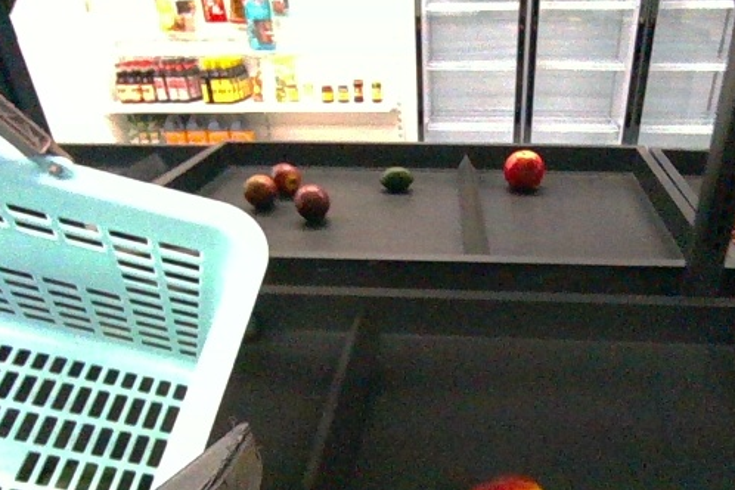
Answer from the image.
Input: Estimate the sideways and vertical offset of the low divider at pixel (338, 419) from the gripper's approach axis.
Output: left by 0.099 m and down by 0.278 m
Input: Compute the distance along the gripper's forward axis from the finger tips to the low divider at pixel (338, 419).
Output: about 0.326 m
